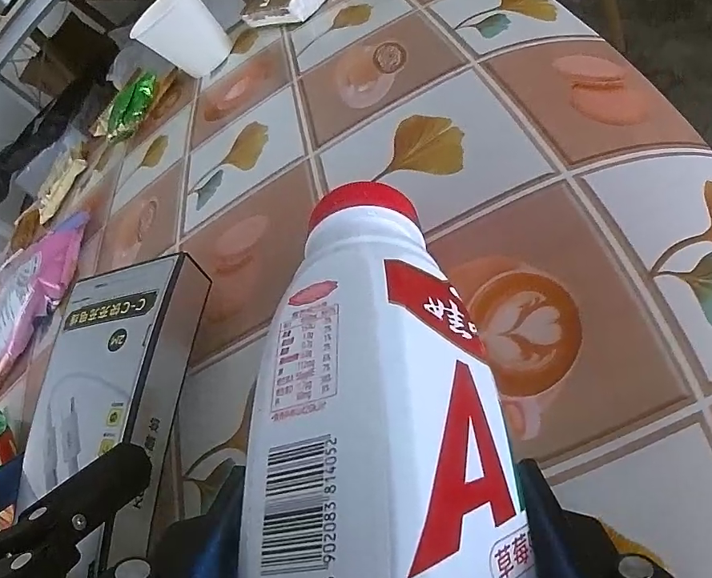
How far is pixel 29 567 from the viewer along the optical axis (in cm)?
8.5

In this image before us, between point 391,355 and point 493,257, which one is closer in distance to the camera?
point 391,355

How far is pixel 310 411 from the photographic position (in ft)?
0.308

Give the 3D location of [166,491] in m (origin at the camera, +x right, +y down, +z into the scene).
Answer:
(-0.086, 0.087, 0.195)

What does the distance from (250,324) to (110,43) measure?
1.718 m

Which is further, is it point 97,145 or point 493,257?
point 97,145

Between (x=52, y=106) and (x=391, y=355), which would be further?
(x=52, y=106)

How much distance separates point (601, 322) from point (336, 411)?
0.091 metres

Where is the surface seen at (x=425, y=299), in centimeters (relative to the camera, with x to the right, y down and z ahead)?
(1.6, 0.2, 11.0)

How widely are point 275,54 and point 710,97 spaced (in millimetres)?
773

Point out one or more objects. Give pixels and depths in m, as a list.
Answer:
- white milk bottle [385, 464]: 0.082 m

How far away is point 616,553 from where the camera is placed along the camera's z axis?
0.070 m

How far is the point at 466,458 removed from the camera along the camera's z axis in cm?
8.6

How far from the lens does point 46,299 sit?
0.343m

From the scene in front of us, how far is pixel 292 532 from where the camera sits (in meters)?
0.080

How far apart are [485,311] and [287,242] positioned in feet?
0.353

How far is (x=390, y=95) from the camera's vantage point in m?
0.251

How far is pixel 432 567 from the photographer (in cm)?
7.1
